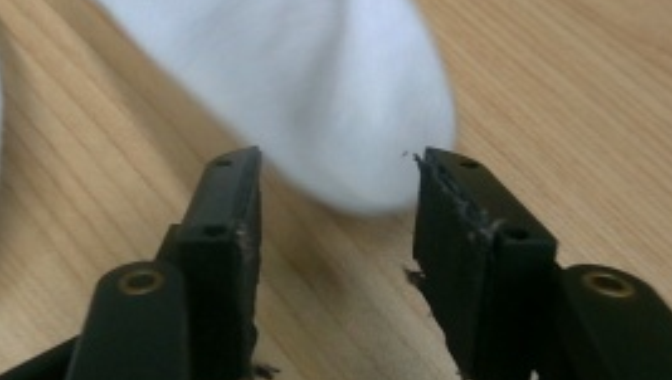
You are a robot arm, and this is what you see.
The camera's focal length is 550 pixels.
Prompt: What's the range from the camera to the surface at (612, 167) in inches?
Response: 6.3in

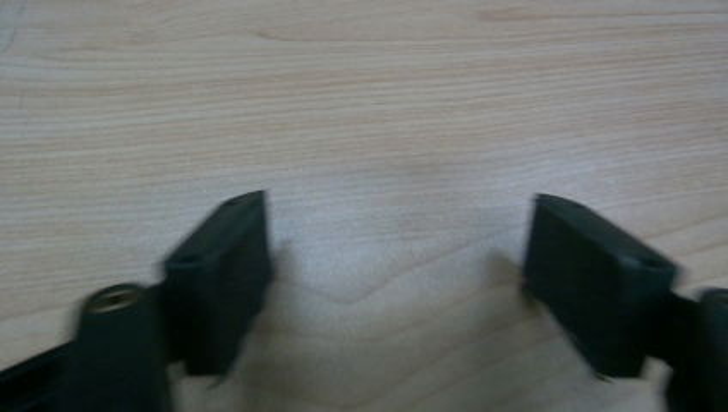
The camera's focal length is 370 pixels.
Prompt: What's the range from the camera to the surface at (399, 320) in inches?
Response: 3.9in

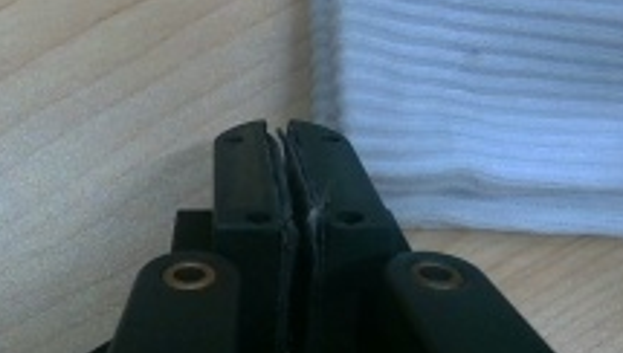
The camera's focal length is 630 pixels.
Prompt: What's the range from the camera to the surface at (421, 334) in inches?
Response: 2.6in

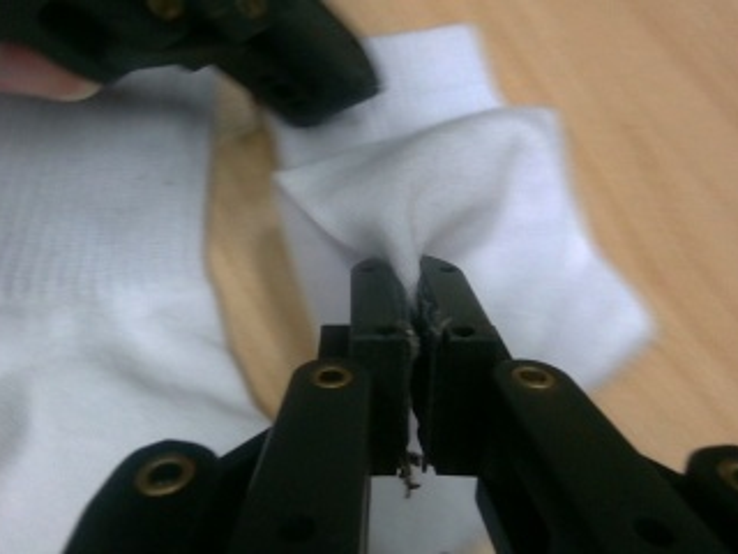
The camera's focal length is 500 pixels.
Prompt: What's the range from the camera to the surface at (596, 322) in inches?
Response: 5.3in

